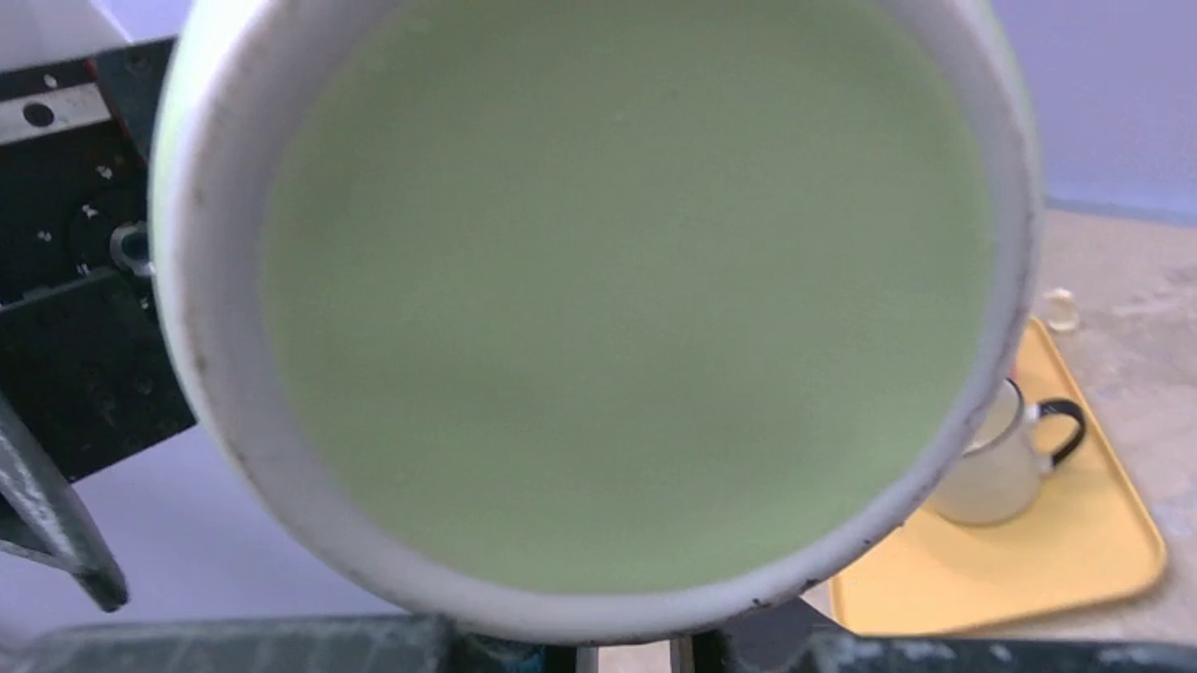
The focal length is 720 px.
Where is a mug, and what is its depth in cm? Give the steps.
Position in the image: (990, 489)
Opposite edges: (971, 523), (1051, 399)
Apparent size = √((1051 − 971)² + (523 − 399)²) = 148 px
Real size ≈ 10.6 cm
Depth = focal length × real size / apparent size = 720 × 10.6 / 148 = 51.6 cm
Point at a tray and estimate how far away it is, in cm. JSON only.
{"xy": [950, 577], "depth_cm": 52.4}
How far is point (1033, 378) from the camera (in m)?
0.608
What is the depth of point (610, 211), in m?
0.065
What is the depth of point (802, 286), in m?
0.070
